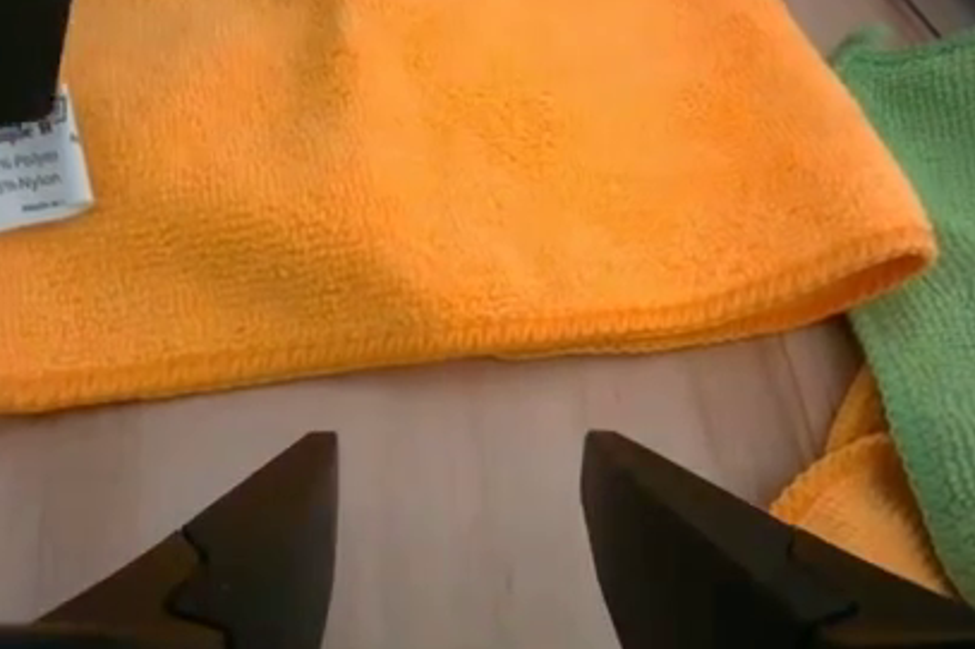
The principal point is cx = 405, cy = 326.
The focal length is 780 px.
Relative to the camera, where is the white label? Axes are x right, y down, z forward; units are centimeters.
[-6.8, -3.0, 14.2]

